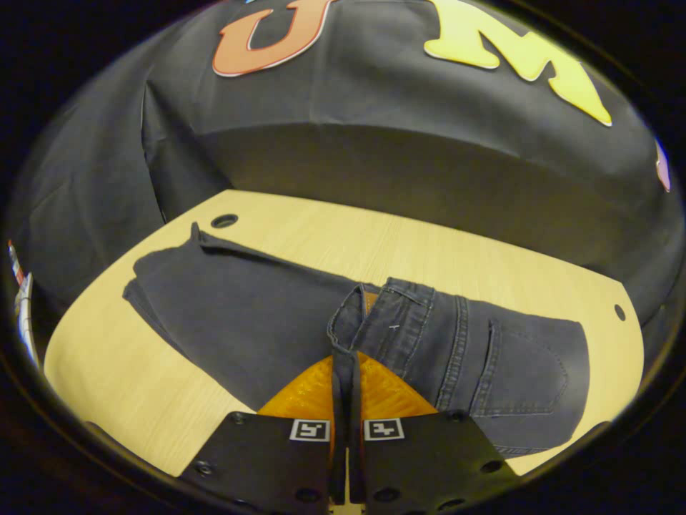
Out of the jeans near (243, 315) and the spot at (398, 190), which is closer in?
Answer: The jeans near (243, 315), I think.
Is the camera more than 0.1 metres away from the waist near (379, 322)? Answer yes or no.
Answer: yes
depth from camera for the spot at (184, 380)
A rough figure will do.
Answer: Looks like 0.15 metres.
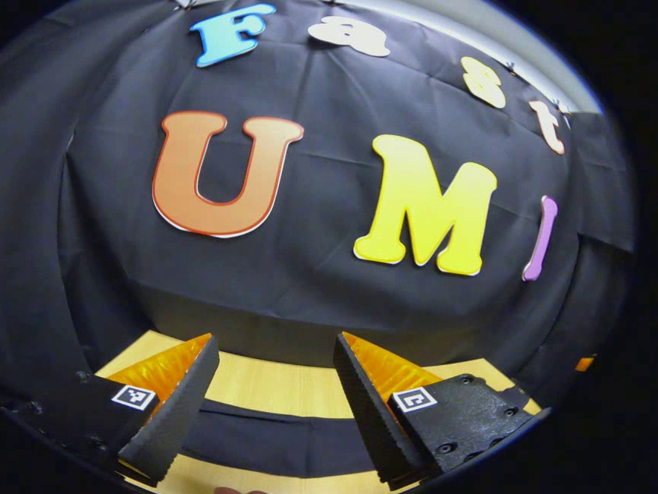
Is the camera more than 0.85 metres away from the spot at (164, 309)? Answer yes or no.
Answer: no
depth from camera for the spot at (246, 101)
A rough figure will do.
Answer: Looks like 0.38 metres.
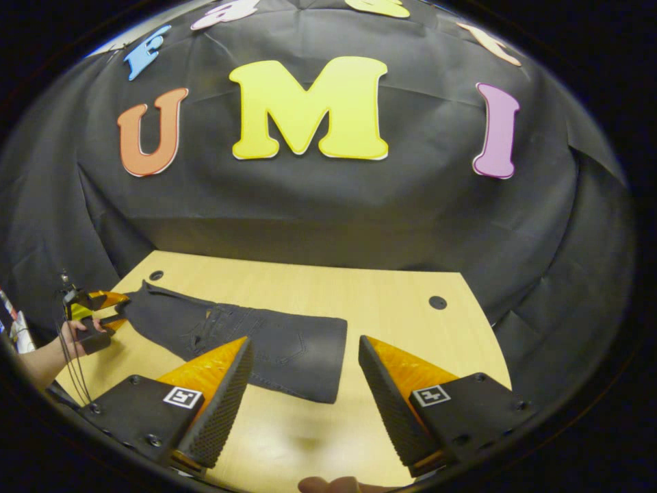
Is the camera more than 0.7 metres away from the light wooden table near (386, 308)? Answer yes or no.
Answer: no
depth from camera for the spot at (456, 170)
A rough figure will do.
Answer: Looks like 0.44 metres.
